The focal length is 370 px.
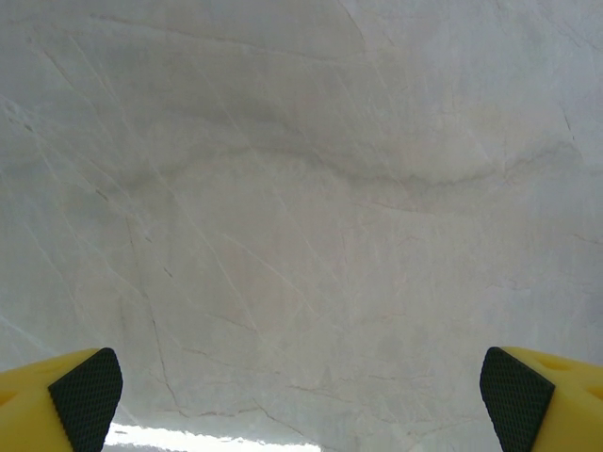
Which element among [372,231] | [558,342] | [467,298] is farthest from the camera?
[558,342]

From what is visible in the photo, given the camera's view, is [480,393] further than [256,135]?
Yes

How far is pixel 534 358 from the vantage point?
3.18 inches

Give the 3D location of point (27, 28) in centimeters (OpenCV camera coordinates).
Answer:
(-9.4, -6.9, 12.8)

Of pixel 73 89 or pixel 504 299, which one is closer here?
pixel 73 89

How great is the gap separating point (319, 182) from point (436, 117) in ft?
0.261

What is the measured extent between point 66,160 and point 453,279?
0.198m

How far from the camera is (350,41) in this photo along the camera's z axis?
177mm

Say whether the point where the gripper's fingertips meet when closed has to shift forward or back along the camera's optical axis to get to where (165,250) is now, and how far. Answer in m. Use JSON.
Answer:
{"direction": "forward", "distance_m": 0.057}

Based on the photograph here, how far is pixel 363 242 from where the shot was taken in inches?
7.32

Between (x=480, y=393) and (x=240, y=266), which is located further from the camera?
(x=480, y=393)

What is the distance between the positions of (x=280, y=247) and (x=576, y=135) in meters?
0.222

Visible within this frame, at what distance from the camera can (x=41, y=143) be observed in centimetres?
13.1

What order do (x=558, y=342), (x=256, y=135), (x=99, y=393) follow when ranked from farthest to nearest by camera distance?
(x=558, y=342), (x=256, y=135), (x=99, y=393)

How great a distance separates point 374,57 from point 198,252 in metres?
0.127

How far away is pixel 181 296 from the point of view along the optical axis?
0.153 m

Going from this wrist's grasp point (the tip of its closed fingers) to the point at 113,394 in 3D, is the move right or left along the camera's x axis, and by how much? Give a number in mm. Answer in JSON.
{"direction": "left", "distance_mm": 46}

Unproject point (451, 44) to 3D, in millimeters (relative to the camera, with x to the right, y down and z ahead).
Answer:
(85, -100, 201)

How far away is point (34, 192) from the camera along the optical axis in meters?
0.131

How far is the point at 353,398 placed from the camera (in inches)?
7.44

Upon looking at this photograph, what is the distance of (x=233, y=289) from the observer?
16.2cm

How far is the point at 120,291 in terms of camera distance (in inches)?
5.67

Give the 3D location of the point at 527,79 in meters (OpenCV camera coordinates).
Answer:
(0.143, -0.091, 0.226)

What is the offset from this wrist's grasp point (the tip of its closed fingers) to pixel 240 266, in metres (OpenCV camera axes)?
(-0.025, -0.018, 0.070)

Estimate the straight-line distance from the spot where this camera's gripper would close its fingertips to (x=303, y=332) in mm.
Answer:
84

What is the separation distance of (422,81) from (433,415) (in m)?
0.187

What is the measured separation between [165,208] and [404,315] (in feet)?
0.439
